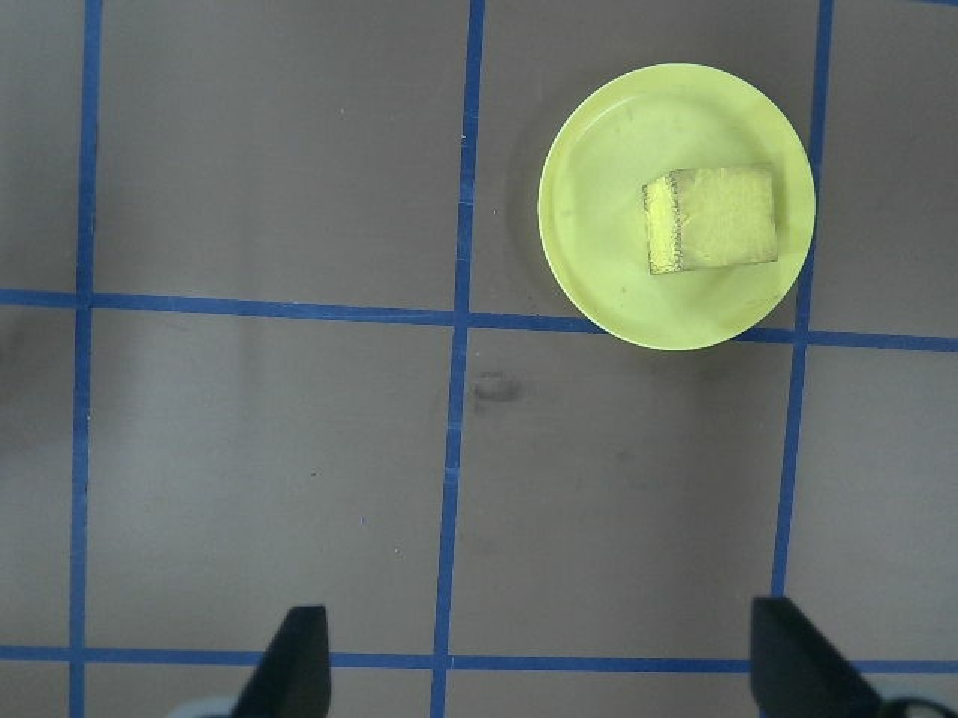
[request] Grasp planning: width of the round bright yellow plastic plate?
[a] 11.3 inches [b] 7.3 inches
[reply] [b]
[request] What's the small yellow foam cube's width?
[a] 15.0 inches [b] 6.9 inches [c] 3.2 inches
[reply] [c]
